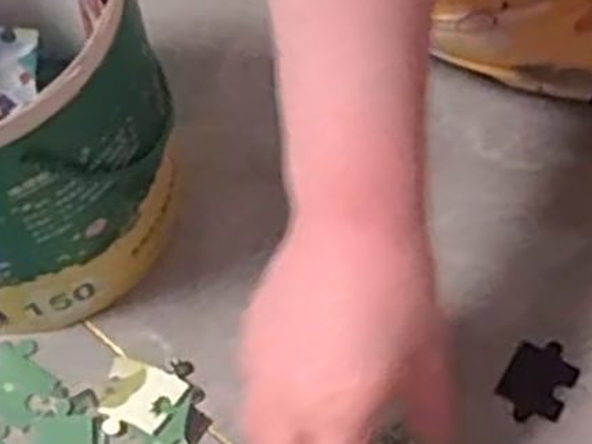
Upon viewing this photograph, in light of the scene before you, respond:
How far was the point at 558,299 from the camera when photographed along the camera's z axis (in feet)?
1.77

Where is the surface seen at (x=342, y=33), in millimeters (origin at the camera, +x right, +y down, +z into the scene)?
(16, -66, 347)

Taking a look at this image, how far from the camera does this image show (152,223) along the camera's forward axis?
53.1 centimetres

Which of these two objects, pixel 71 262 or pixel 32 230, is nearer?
pixel 32 230

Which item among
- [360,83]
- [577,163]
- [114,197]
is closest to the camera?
[360,83]

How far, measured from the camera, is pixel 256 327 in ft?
1.35

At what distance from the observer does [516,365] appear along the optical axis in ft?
1.71

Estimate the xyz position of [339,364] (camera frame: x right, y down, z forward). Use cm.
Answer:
(1.7, 5.6, 38.6)

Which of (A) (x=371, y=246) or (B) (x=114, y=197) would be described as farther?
(B) (x=114, y=197)

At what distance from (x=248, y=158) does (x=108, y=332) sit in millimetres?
137

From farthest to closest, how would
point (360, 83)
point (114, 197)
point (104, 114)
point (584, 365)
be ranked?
point (584, 365) → point (114, 197) → point (104, 114) → point (360, 83)

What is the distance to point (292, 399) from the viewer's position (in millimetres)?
397

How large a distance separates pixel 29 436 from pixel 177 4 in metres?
0.29

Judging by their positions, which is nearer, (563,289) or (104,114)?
(104,114)

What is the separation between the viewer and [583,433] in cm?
50.4

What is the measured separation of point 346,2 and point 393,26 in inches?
0.82

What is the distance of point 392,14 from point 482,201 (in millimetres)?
235

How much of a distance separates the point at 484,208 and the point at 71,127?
257mm

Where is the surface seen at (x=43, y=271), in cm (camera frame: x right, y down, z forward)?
(-12.5, 2.5, 48.0)

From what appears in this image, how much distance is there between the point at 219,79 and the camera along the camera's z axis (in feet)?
2.01

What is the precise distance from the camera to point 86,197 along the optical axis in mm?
449

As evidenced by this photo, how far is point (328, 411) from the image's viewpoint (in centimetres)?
38.8

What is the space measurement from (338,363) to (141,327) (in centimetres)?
17.9
